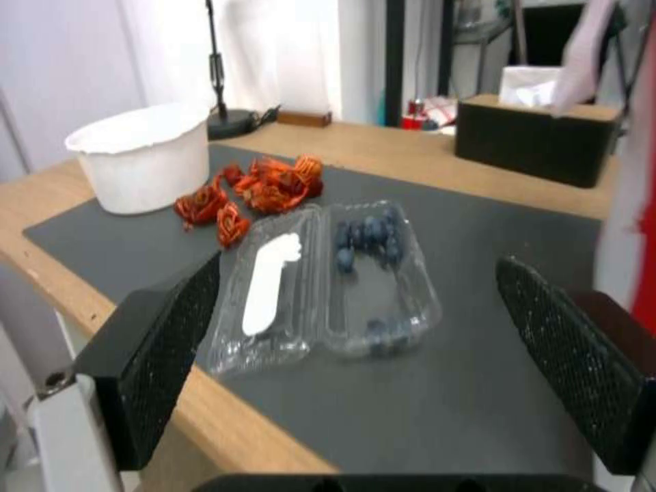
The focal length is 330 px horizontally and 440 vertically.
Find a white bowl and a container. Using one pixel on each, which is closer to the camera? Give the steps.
White bowl: at (144, 158), depth ≈ 48.6 cm
Container: at (374, 309), depth ≈ 34.3 cm
Compare the depths: 34.3 < 48.6
Answer: container
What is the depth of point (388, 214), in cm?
47.6
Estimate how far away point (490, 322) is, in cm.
32.0
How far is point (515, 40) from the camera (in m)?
1.890
